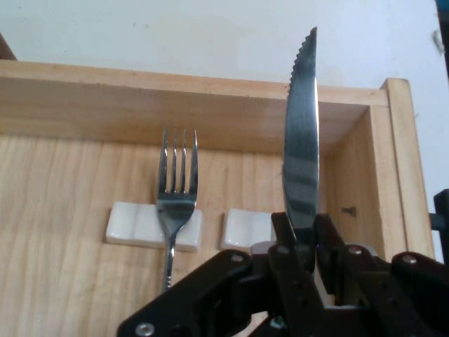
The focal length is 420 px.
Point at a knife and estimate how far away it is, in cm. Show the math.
Location: (301, 140)
Edge pixels: (283, 150), (318, 150)
Apparent span = 318 - 283 = 35 px
Real span ≈ 1.5 cm
Distance from the camera = focal length * real span / apparent span = 420 * 1.5 / 35 = 18.0 cm
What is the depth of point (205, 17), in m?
0.50
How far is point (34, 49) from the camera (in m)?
0.46
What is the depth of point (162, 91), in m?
0.32
